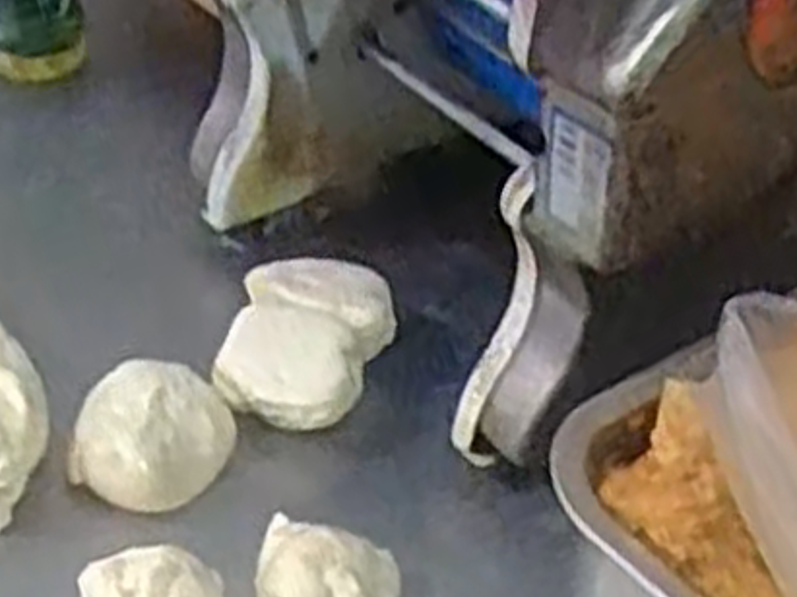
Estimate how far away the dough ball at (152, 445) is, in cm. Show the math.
Endpoints: (72, 436), (237, 436)
True size ≈ 8.2 cm
Size in the image = 237 − 72 = 165 px
Focal length ≈ 1520 px
Distance = focal length × true size / size in the image = 1520 × 8.2 / 165 = 75.5 cm
